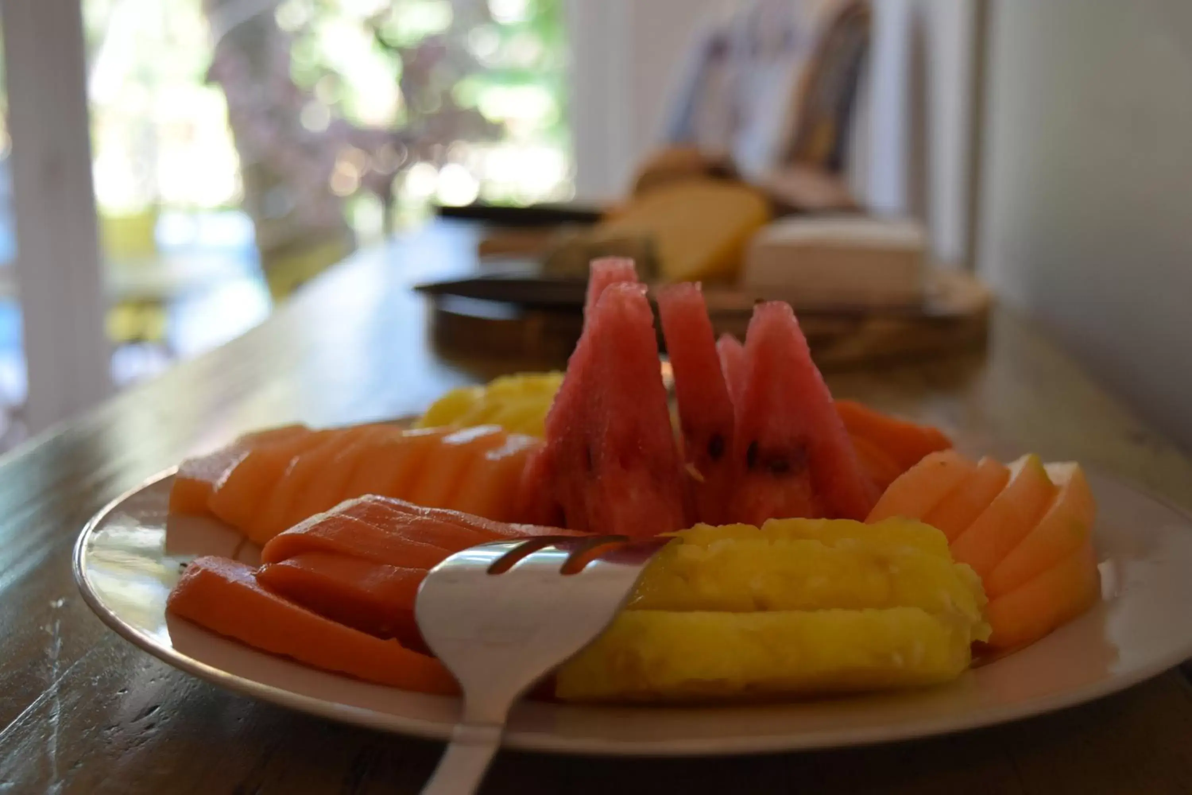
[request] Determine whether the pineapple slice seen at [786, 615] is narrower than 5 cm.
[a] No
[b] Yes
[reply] b
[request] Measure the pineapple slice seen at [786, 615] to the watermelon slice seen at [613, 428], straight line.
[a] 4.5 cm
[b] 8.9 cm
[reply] b
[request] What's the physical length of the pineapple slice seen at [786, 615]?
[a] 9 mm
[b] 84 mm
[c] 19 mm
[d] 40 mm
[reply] b
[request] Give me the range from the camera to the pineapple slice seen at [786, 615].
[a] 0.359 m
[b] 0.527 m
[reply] a
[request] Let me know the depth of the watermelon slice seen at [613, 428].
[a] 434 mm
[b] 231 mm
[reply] a
